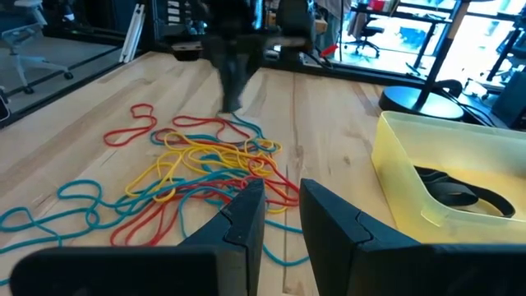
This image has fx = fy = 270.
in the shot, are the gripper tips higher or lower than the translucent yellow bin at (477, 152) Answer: Lower.
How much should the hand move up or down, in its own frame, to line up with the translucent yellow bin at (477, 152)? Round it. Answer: Down by 9 centimetres.
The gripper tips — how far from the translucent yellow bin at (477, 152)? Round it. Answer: About 40 centimetres.
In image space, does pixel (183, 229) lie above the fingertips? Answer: No.
